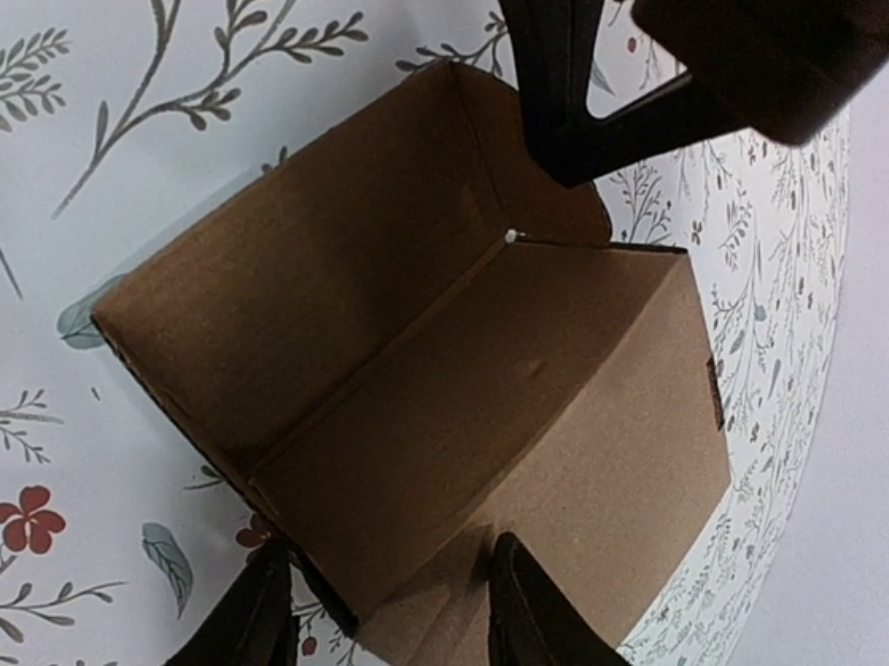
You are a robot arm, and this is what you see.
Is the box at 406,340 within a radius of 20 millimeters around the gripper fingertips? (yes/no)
no
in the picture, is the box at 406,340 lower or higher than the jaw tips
higher
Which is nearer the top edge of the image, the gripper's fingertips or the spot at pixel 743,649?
the gripper's fingertips
